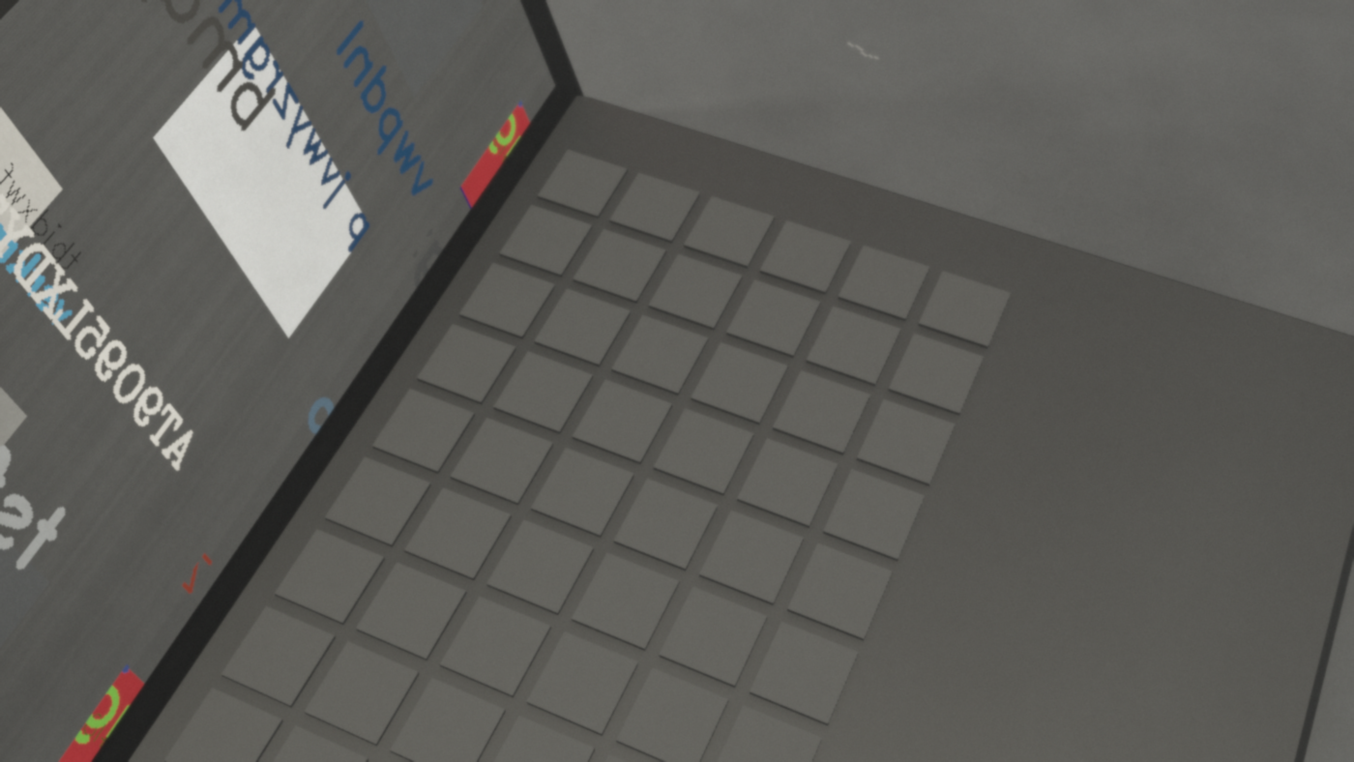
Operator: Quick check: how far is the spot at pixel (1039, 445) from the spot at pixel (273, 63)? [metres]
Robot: 0.172
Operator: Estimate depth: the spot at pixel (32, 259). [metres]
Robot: 0.258
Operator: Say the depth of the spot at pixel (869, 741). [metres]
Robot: 0.295
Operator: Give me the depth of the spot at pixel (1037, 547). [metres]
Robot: 0.316
